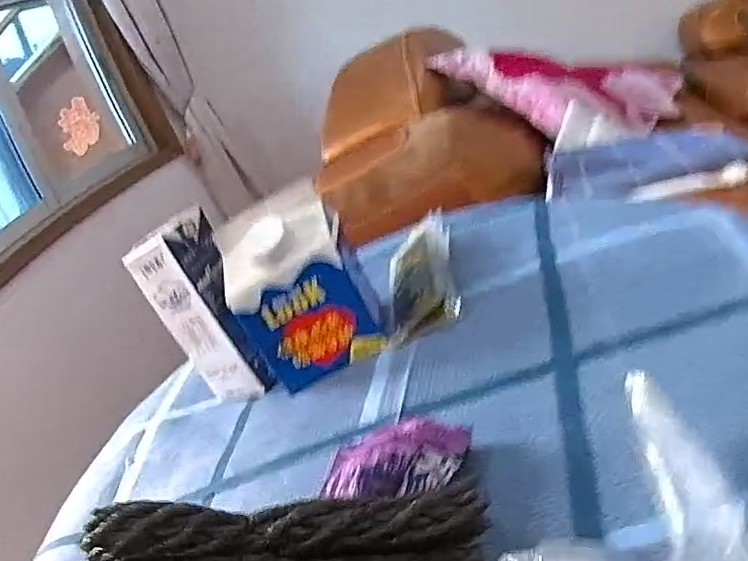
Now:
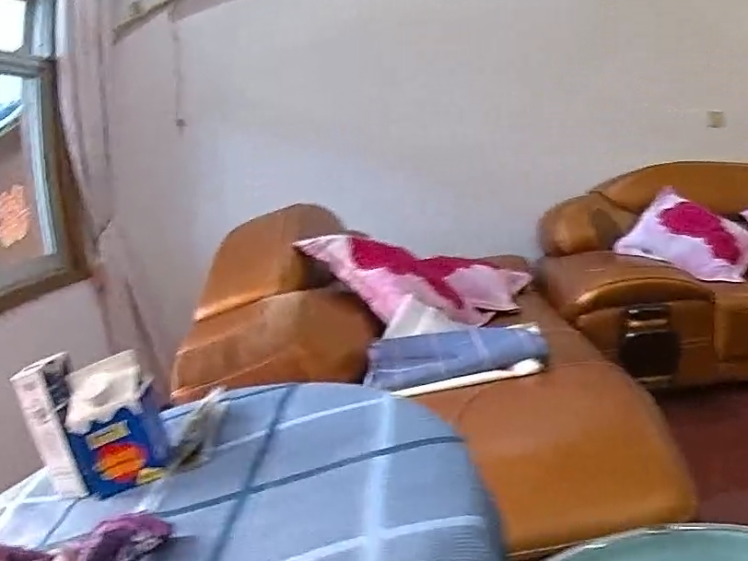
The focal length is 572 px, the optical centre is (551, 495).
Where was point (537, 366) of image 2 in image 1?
[746, 172]
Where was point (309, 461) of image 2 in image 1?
[657, 307]
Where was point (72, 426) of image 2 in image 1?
[234, 302]
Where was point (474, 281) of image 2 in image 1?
[635, 85]
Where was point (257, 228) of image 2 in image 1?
[374, 58]
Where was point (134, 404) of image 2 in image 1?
[331, 253]
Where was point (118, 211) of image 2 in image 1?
[198, 84]
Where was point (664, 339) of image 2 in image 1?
out of view
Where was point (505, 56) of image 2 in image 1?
out of view
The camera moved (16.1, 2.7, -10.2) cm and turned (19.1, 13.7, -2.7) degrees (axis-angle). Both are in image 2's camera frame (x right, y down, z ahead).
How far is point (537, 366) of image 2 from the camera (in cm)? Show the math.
Match in image 1: (746, 172)
Lens distortion: too large to triangulate
Depth ≈ 113.3 cm
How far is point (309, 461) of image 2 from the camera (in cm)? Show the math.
Match in image 1: (657, 307)
Lens distortion: too large to triangulate
Depth ≈ 38.1 cm
